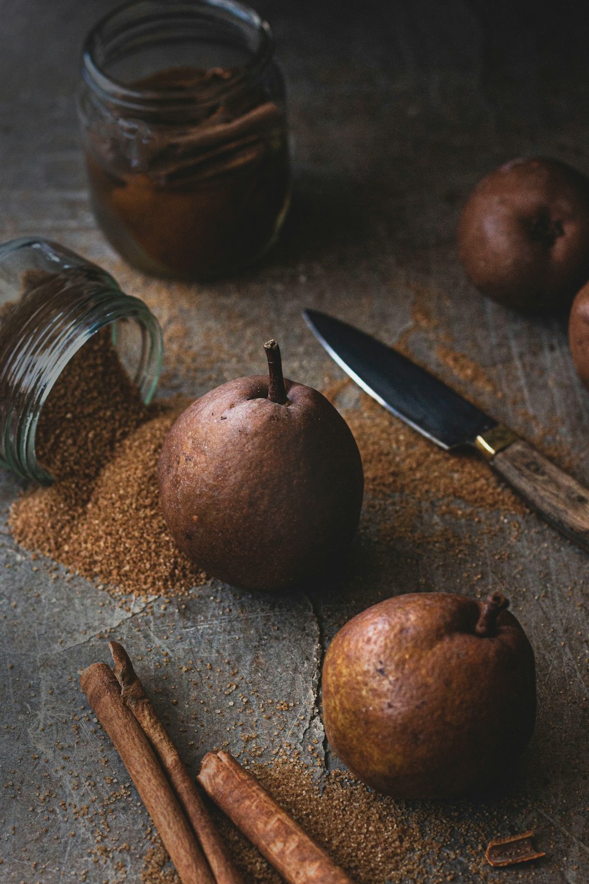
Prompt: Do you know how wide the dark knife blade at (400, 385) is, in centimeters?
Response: 2.0 cm

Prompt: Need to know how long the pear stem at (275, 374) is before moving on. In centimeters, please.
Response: 2.1 cm

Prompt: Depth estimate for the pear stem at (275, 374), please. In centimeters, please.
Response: 42.5 cm

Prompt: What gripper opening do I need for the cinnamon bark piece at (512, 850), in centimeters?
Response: 0.9 cm

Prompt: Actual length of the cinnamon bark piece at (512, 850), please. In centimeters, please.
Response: 1.7 cm

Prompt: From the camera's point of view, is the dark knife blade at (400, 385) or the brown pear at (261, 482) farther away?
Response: the dark knife blade

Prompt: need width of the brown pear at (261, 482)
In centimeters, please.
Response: 6.5 cm

